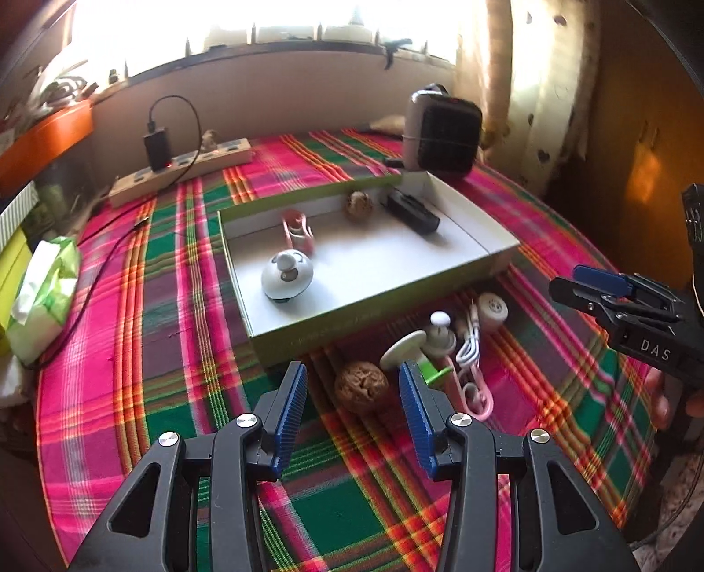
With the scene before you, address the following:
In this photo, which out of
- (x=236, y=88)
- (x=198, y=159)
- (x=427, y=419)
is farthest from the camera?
(x=236, y=88)

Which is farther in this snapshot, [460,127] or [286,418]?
[460,127]

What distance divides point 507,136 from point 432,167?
604mm

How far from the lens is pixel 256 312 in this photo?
0.185m

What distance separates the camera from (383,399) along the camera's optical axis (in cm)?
13.8

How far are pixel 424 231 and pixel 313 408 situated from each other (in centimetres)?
19.8

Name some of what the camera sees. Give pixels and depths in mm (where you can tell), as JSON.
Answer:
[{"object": "black charger", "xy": [157, 149], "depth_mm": 292}, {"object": "white round gadget", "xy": [287, 275], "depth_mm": 187}, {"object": "white cable", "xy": [468, 348]}, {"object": "pink clip", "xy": [473, 392], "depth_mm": 147}, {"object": "walnut", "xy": [358, 205], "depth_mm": 250}, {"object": "dark fan heater", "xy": [444, 132], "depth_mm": 308}]

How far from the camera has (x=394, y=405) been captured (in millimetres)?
152

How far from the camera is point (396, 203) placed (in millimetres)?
269

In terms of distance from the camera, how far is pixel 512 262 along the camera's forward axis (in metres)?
0.254

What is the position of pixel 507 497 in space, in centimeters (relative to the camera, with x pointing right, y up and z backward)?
(9.4, -12.0, -11.0)

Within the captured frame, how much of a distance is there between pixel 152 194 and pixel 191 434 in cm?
36.9

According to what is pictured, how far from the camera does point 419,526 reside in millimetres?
104

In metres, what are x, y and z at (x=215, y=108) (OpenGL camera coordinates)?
(-0.275, 0.384, -0.398)

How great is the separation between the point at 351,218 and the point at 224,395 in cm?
20.3

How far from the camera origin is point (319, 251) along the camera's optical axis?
233 millimetres

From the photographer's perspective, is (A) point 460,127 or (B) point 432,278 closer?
(B) point 432,278

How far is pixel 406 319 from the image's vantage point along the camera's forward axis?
0.194 metres
